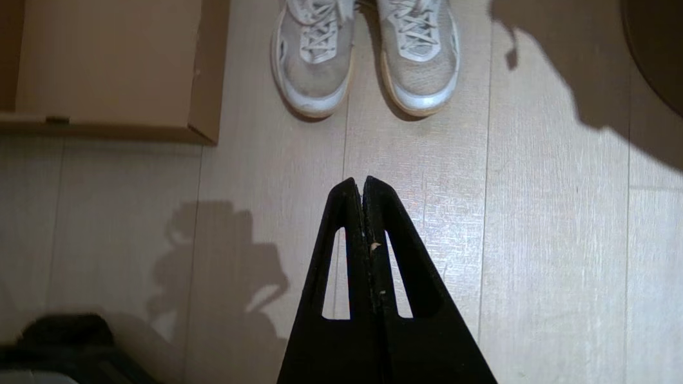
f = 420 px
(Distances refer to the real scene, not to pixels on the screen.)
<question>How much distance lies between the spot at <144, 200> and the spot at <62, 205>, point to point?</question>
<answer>Straight line: 12.2cm.</answer>
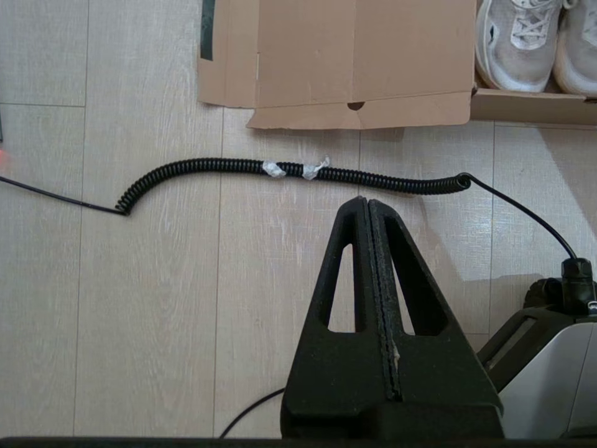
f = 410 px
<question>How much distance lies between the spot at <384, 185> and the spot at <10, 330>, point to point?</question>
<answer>Straight line: 60.6cm.</answer>
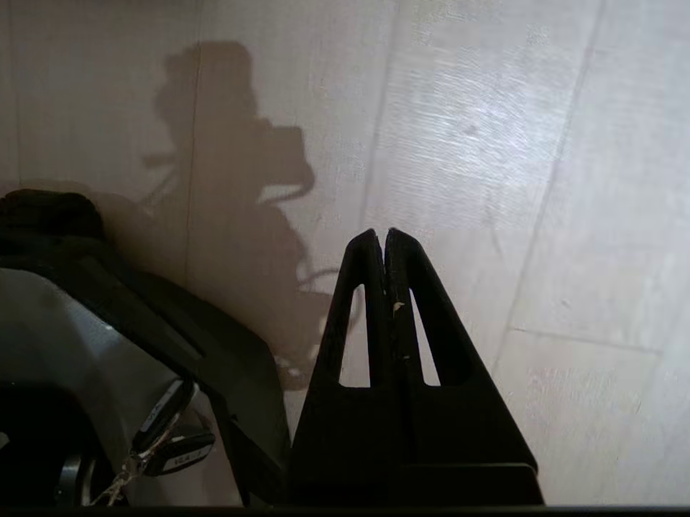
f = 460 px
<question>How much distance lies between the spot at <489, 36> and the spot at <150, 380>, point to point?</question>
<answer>Straight line: 46.8cm.</answer>
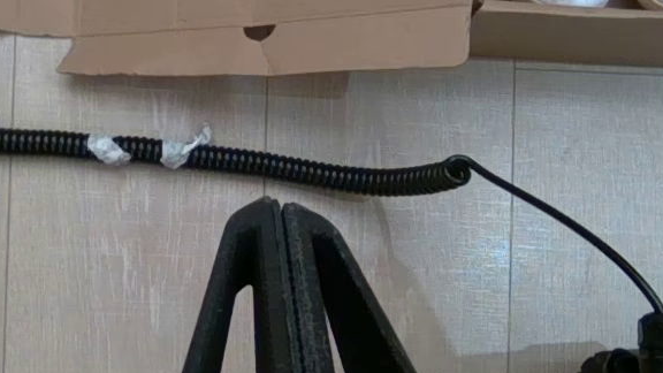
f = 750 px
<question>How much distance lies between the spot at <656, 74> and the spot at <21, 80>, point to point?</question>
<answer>Straight line: 53.1cm.</answer>
